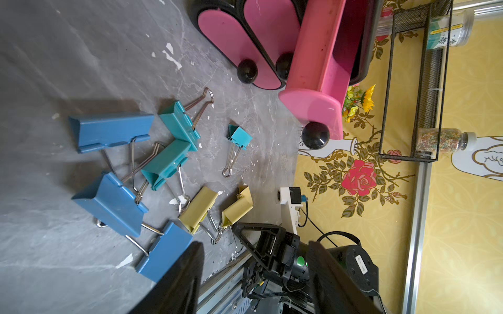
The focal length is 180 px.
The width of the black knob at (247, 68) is 2.9 cm.
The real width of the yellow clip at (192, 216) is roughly 2.6 cm.
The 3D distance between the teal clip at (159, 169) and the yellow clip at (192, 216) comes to 8.3 cm.
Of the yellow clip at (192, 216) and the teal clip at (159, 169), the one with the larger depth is the yellow clip.
